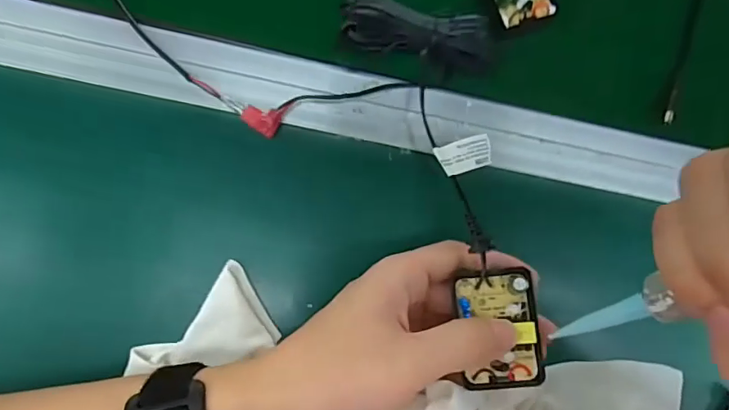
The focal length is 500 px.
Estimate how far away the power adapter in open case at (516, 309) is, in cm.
24.5
